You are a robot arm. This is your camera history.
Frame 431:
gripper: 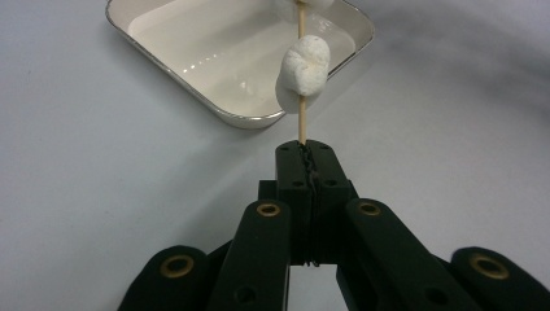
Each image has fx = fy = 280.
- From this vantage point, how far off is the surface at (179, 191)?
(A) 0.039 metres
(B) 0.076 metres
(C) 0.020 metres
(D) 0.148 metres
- D
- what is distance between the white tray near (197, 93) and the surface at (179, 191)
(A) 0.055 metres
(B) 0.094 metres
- A
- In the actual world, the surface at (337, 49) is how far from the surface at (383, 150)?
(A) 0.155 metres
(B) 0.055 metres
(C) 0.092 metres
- C
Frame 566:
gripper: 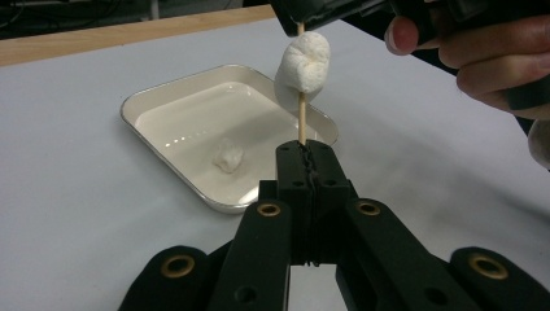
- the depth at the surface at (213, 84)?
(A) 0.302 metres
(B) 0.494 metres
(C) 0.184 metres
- A
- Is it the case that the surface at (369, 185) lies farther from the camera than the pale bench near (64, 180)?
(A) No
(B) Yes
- B
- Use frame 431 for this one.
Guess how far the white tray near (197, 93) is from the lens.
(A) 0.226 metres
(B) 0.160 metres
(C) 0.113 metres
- B
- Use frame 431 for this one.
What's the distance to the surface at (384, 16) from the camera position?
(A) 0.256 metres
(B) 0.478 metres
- A
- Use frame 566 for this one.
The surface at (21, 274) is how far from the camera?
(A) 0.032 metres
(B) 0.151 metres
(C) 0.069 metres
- B
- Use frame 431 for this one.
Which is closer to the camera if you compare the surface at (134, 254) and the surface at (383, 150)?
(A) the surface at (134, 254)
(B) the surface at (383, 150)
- A
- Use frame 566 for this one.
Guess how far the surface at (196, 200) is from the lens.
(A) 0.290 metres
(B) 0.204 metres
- B
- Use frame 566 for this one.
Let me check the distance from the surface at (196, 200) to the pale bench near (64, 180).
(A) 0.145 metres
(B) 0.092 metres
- B
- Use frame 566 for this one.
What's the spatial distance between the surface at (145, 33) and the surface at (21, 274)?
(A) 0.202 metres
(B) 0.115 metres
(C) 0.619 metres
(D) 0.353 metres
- D
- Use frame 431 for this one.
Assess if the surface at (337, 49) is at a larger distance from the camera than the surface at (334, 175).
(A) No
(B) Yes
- B
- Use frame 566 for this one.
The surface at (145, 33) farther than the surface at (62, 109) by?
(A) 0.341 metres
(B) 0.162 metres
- B
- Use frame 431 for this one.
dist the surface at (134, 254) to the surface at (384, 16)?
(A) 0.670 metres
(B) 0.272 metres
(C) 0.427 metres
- B
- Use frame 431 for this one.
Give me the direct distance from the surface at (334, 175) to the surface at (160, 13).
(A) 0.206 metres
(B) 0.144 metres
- A
